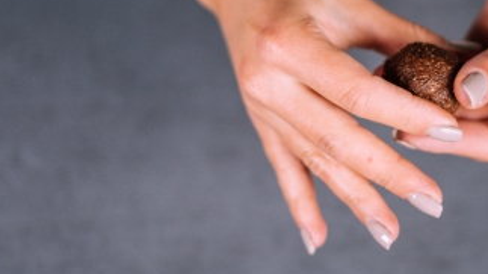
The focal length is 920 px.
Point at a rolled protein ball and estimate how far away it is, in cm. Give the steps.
Position in the image: (425, 73)
Opposite edges: (390, 58), (458, 102)
Apparent size = √((458 - 390)² + (102 - 58)²) = 81 px
True size ≈ 2.8 cm
Distance from the camera = focal length · true size / apparent size = 920 · 2.8 / 81 = 31.8 cm
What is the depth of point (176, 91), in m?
0.375
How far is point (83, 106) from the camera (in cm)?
36.9
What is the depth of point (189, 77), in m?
0.378
